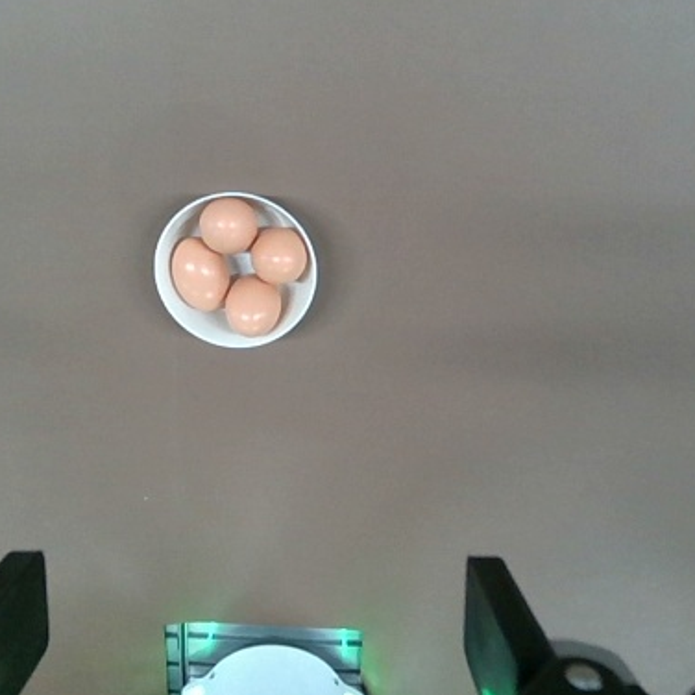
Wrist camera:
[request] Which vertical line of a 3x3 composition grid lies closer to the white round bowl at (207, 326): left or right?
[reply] Left
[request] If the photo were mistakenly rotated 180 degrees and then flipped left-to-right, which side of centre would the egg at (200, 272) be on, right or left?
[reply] Left
